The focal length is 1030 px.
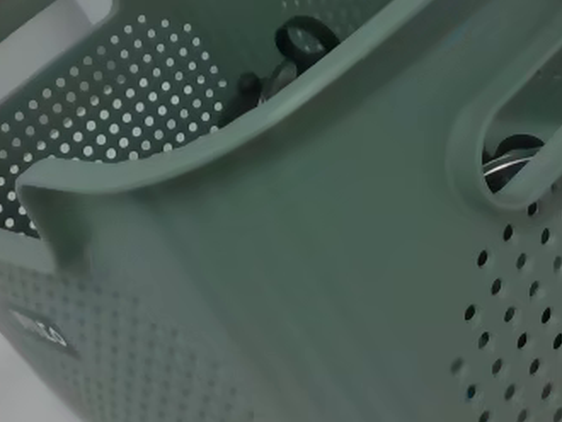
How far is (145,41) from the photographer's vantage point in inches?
22.19

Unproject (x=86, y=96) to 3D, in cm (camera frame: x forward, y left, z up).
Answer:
(55.2, 10.5, 6.2)

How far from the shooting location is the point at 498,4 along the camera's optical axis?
0.237 meters

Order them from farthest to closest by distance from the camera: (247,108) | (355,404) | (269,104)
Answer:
(247,108) > (355,404) > (269,104)

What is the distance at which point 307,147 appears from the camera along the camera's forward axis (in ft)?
0.713

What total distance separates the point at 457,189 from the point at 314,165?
4.3cm

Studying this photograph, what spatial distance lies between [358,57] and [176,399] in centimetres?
14.5

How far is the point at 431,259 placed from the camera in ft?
0.811

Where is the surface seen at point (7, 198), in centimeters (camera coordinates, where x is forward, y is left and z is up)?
(53.4, 14.2, 0.7)

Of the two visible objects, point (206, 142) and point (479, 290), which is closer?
point (206, 142)

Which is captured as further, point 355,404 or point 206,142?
point 355,404

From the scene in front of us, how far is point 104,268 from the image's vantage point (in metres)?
0.272

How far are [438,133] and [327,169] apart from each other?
0.031 metres

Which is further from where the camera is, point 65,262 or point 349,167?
point 65,262

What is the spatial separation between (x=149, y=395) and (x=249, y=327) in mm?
99

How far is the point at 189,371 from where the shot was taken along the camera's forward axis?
29.0 cm

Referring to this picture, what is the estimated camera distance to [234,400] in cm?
28.5

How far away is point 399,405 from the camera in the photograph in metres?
0.258

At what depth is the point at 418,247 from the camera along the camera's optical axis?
24.4 centimetres

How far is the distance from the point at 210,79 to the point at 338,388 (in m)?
0.358

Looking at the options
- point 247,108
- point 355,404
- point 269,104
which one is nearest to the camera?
point 269,104

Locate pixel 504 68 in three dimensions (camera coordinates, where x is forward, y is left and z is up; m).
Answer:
(0.243, -0.053, 0.034)

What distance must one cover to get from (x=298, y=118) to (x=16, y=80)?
0.657 m
